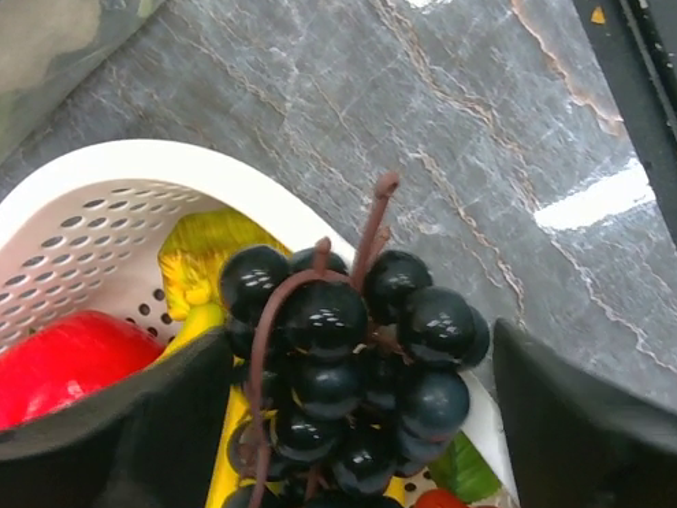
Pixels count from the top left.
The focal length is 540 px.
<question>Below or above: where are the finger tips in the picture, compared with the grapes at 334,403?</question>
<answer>Above</answer>
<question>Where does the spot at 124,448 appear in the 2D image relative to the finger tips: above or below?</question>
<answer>Below</answer>
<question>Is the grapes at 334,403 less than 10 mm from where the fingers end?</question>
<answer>No</answer>
